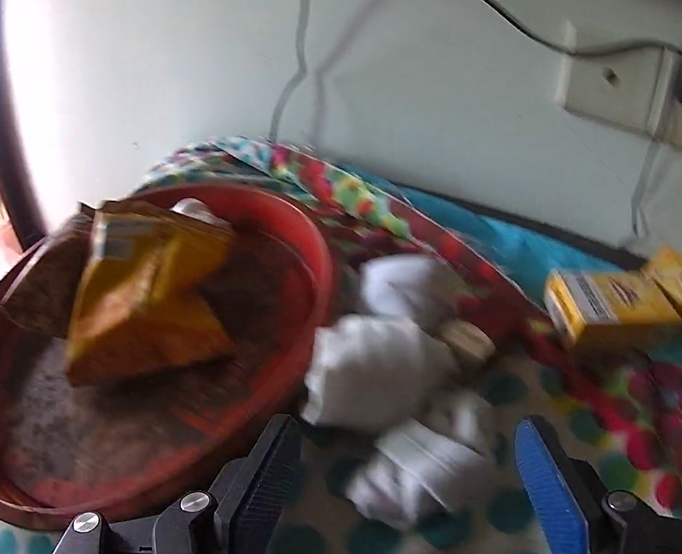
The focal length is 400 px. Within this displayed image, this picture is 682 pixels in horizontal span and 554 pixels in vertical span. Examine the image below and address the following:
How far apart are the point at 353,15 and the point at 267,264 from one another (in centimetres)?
28.1

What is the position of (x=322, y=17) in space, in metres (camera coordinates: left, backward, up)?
(0.032, -0.385, 0.291)

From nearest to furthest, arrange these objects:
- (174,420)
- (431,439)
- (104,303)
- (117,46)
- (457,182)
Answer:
(431,439) → (174,420) → (104,303) → (457,182) → (117,46)

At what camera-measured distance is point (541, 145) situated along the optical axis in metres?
0.33

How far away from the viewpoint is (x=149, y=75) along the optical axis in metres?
0.59

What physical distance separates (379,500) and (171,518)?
10.1 centimetres

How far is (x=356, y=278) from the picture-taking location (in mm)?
242

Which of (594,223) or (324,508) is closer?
(324,508)

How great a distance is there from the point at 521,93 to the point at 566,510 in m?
0.36

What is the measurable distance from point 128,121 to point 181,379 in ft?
2.25

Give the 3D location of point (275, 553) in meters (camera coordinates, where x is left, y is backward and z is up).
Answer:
(0.034, -0.143, -0.117)

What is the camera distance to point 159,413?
20.7cm

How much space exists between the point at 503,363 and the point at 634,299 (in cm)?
10.4

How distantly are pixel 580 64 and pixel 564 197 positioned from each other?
13.4 centimetres

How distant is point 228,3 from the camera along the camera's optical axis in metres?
0.43

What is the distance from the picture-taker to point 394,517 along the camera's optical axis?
0.14 m

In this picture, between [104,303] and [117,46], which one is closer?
[104,303]

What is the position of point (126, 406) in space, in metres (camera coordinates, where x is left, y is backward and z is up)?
(0.133, -0.211, -0.073)

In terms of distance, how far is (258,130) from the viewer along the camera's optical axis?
51.9 cm

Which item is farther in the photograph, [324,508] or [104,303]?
[104,303]

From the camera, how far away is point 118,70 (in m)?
0.63

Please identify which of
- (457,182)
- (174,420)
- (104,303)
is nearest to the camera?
(174,420)

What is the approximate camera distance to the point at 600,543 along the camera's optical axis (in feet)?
0.17
